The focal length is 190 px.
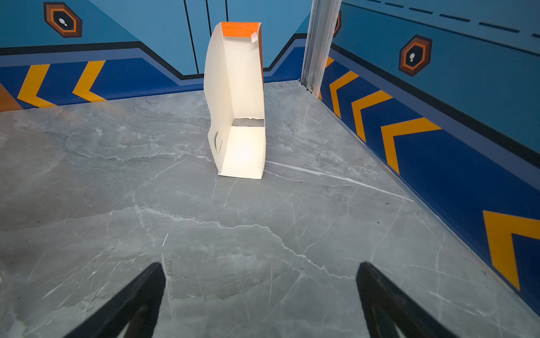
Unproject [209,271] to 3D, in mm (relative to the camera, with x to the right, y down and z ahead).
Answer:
(-47, 89, 167)

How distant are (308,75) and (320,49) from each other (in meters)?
0.06

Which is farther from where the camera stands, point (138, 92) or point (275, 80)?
point (275, 80)

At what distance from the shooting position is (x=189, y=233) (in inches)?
7.43

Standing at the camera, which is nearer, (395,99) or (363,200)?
(363,200)

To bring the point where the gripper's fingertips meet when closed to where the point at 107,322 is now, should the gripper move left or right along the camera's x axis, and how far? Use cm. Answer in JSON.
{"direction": "left", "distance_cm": 4.8}

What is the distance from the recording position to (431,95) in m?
0.25

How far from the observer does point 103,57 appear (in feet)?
1.12

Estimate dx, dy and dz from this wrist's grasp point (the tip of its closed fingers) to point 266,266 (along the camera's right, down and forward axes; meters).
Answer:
(0.004, 0.037, 0.077)

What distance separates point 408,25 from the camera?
10.36 inches

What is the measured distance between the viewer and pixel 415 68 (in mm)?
264

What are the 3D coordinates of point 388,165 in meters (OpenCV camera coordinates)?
(0.220, 0.003, 0.332)

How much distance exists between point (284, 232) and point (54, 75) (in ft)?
1.54

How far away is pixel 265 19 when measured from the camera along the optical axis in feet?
1.27

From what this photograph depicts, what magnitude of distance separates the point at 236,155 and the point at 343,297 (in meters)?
0.19

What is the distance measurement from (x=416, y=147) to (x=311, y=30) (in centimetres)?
31.0

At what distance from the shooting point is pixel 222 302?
15.2 cm

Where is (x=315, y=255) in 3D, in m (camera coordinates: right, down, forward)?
(0.049, 0.081, 0.179)

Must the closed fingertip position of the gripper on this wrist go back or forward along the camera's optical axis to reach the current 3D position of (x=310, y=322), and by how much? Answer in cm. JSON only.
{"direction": "forward", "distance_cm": 5.1}

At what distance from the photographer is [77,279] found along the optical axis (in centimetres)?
15.9

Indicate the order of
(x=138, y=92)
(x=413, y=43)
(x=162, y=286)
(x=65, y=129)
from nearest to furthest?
(x=162, y=286), (x=413, y=43), (x=65, y=129), (x=138, y=92)

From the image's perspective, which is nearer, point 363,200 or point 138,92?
point 363,200

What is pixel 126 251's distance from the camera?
17.5 cm

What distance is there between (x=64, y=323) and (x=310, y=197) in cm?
23.0

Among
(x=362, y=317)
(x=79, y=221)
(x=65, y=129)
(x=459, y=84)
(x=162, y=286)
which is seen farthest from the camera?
(x=65, y=129)

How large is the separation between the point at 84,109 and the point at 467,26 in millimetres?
551

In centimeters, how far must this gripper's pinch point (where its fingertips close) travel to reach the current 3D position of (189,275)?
10.2
